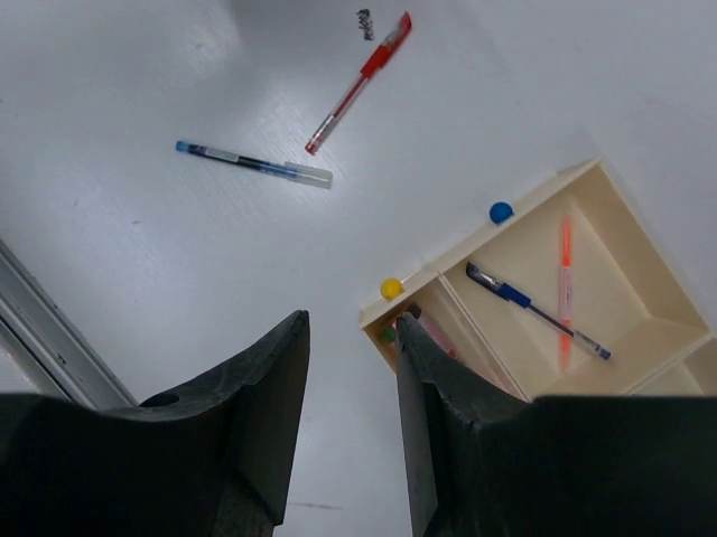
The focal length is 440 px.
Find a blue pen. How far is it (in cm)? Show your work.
Pixel: (295, 172)
Edge pixels: (176, 148), (331, 180)
Span in pixels = sqrt((331 - 176)**2 + (180 - 148)**2) = 158 px
True span ~ 14.1 cm
Distance from the camera = focal length * true span / span in pixels = 440 * 14.1 / 158 = 39.3 cm
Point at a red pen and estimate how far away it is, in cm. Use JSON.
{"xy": [379, 58], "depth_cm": 38.7}
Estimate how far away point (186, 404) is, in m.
0.073
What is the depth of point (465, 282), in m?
0.402
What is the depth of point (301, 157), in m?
0.397
